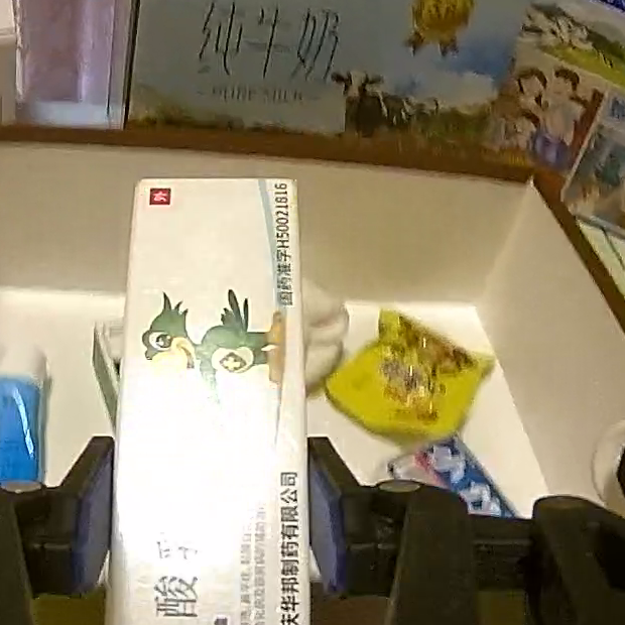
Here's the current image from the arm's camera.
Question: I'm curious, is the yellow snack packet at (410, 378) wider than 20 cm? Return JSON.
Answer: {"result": false}

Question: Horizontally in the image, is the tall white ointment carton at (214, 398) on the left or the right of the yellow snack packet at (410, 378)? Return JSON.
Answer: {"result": "left"}

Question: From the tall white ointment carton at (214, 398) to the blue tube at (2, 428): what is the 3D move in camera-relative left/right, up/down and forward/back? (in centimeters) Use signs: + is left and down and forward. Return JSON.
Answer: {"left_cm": 10.4, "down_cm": 5.0, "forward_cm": 20.0}

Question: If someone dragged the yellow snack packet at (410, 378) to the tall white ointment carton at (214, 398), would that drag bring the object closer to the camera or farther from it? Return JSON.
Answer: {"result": "closer"}

